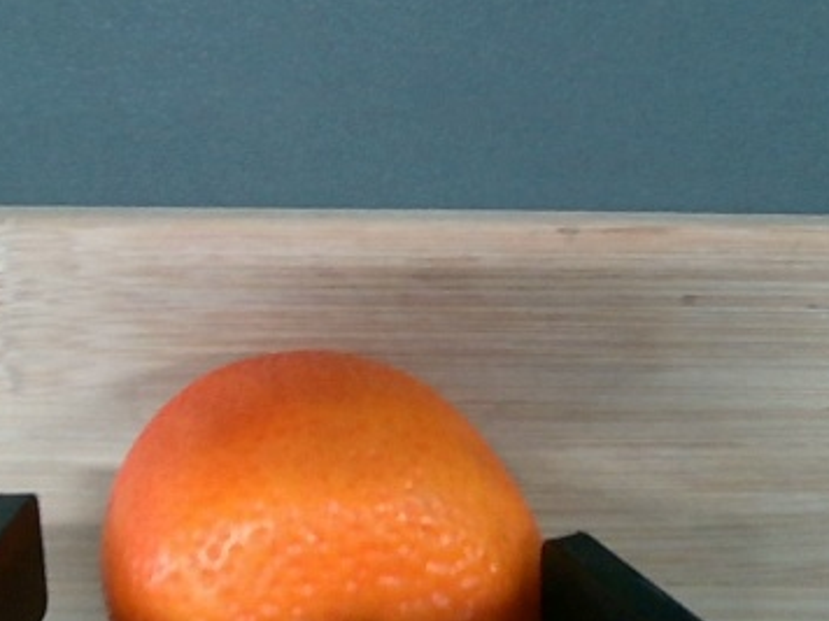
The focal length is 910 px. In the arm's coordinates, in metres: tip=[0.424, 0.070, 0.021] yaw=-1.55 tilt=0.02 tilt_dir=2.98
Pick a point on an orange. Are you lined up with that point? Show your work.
Orange: pixel (320, 550)
Going straight down, the gripper lands at: (306, 550)
Offset right in the picture: about 0.004 m
Offset up in the picture: about 0.020 m
Picture right, in the arm's axes = (cos(yaw), sin(yaw)) = (cos(-1.55), sin(-1.55)) = (0.021, -1.000)
Picture up, in the arm's axes = (-sin(yaw), cos(yaw)) = (1.000, 0.021)
Move = offset right * picture right + offset up * picture up = 0.004 * (0.021, -1.000) + 0.020 * (1.000, 0.021) = (0.020, -0.004) m
Target = tip + move = (0.424, 0.070) + (0.020, -0.004) = (0.444, 0.066) m
Length of the move = sqrt(0.020^2 + (-0.004)^2) = 0.02040 m
Lined up (within 0.02 m)? 0.02040 >= 0.02, so no
